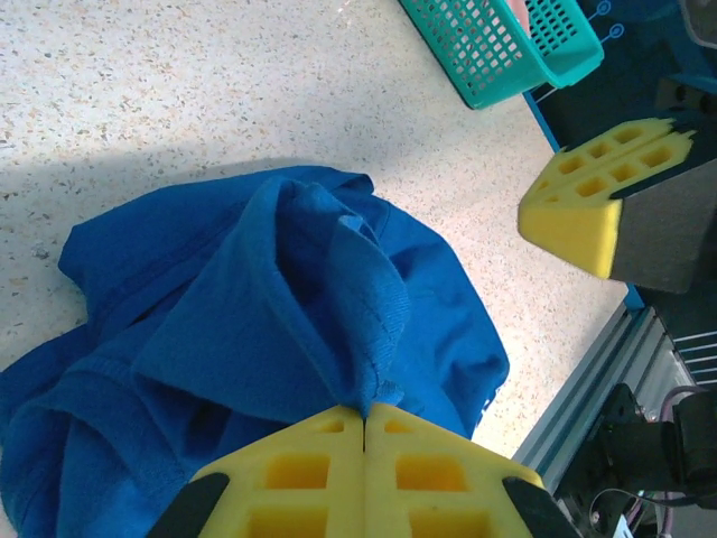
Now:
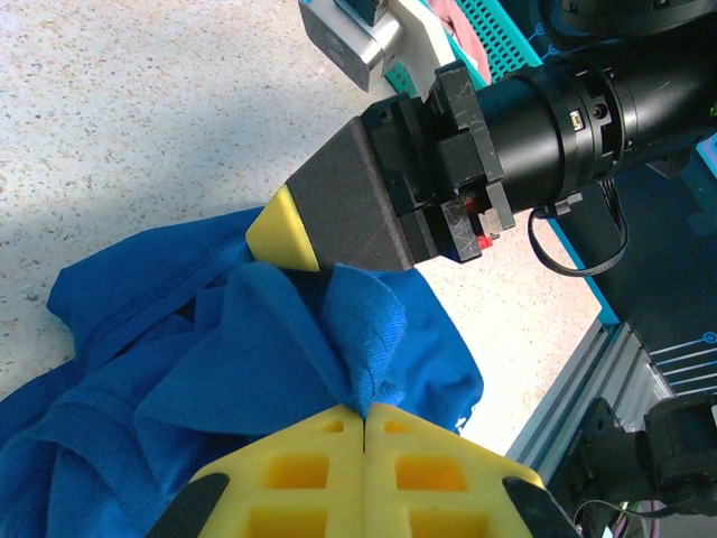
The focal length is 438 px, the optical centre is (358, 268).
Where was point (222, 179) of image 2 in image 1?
[245, 135]
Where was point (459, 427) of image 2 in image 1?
[483, 410]
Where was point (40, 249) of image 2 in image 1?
[51, 202]
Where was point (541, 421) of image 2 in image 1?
[563, 406]
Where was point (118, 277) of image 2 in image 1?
[134, 237]
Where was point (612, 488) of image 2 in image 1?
[632, 476]
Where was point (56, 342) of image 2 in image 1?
[68, 304]
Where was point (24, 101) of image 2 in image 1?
[32, 37]
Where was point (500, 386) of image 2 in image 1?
[525, 366]
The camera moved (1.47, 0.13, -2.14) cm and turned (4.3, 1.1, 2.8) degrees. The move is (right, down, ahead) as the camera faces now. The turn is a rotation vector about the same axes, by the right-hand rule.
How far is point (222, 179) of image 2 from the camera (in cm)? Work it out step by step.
Same point in image 1: (245, 135)
Lens distortion: small
Corrected for the turn = (245, 135) rotated by (-4.3, -1.1, -2.8) degrees = (233, 175)
Shift in x = 233 - 222 = 11 px
Pixels from centre = 233 - 358 = -125 px
Depth = (focal length * move right - pixels from centre * move ahead) / shift = (438 * 1.47 - (-125) * (-2.14)) / 11 = (643.86 - 267.5) / 11 = 376.36 / 11 = 34.2 cm
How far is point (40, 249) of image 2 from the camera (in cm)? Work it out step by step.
Same point in image 1: (51, 202)
Lens distortion: small
Corrected for the turn = (51, 202) rotated by (-4.3, -1.1, -2.8) degrees = (38, 250)
Shift in x = 38 - 40 = -2 px, too small to triangulate
Depth by eye: about 24.9 cm
